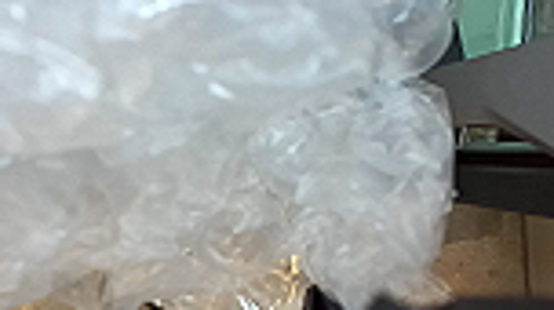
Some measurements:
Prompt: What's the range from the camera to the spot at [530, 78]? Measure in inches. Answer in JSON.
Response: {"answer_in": 7}

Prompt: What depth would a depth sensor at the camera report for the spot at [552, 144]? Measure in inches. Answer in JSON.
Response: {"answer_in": 7}

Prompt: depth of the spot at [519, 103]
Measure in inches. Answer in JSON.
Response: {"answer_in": 7}

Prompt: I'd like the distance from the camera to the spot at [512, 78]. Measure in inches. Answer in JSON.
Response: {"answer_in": 7}

